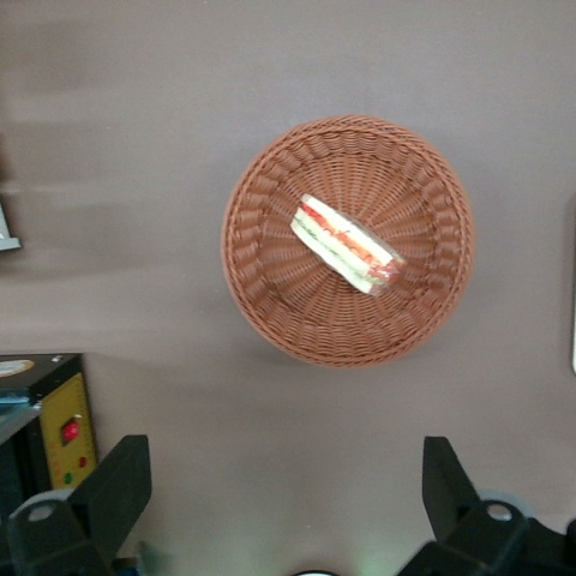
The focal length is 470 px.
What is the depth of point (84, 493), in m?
0.114
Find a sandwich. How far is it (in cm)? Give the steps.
Location: (346, 246)
Edge pixels: (326, 265), (357, 224)
Apparent size = sqrt((357 - 326)**2 + (265 - 224)**2) = 51 px
Physical size ~ 5.4 cm
Depth = focal length * physical size / apparent size = 470 * 5.4 / 51 = 49.8 cm
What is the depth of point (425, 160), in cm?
52.0
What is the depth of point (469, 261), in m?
0.541
